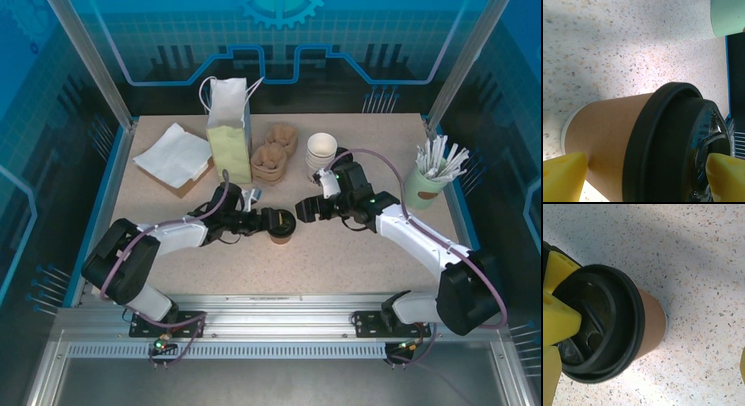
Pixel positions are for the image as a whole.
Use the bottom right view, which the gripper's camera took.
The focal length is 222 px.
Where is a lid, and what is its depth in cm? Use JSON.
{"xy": [607, 306], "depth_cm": 15.2}
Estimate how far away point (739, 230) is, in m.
0.225
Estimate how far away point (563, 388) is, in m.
0.277
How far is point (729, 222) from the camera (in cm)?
23.1
